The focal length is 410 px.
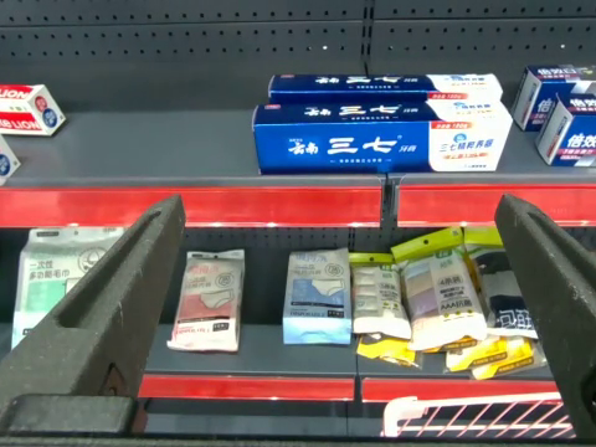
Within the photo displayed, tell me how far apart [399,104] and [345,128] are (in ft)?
0.191

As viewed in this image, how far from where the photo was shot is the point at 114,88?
1.862 feet

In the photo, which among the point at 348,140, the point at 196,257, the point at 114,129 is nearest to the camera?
the point at 348,140

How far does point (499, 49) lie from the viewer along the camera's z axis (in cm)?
58.3

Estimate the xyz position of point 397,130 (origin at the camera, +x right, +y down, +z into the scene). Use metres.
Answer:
(0.087, -0.081, 0.356)

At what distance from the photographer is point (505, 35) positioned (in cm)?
57.3

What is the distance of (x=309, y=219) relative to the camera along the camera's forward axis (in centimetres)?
39.0

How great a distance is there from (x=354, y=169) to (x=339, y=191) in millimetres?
27

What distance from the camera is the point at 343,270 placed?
0.791 metres

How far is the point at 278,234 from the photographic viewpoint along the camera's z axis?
2.716ft

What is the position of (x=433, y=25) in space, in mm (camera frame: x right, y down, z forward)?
(190, -278, 570)

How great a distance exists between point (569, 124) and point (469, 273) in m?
0.437

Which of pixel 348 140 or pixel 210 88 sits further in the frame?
pixel 210 88

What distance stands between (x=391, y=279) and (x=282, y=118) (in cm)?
50.7

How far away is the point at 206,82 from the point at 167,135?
148 millimetres

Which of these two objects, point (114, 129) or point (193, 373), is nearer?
point (114, 129)

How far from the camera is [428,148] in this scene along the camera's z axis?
367mm

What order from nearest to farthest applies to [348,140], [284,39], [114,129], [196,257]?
[348,140]
[114,129]
[284,39]
[196,257]

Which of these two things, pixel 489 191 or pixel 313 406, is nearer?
pixel 489 191

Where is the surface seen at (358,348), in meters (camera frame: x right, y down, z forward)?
(0.105, 0.220, 0.719)

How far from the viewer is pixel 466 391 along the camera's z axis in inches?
26.70

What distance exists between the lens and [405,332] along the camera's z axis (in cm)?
70.7

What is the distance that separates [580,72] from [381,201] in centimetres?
25.6
